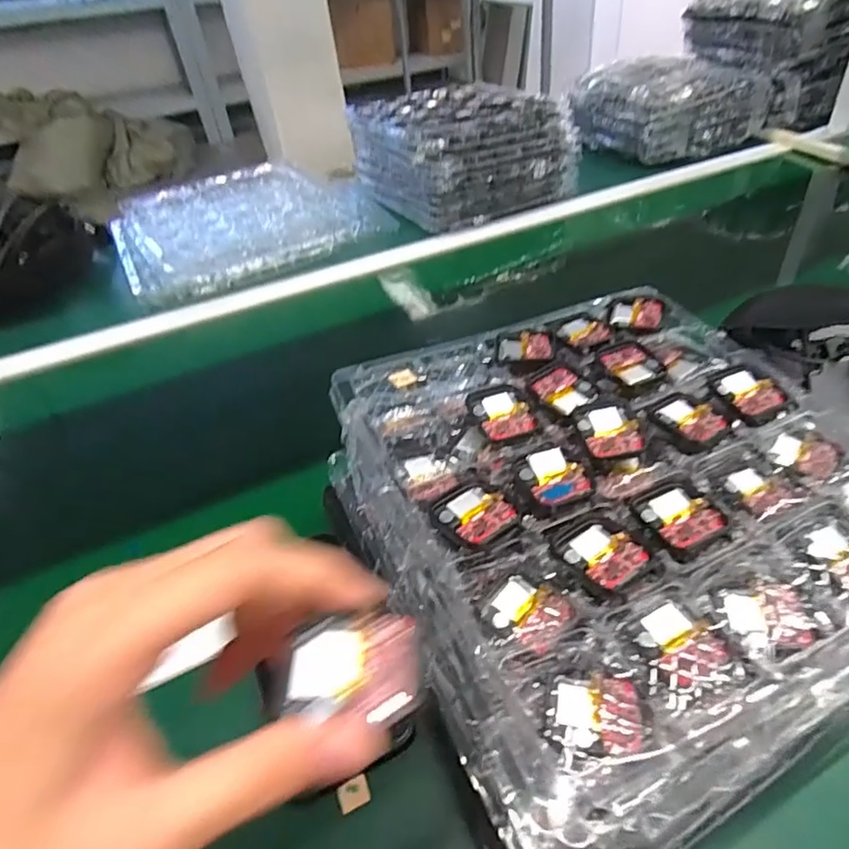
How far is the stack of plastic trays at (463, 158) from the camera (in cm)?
94.0
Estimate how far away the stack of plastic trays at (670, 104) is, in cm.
109.2
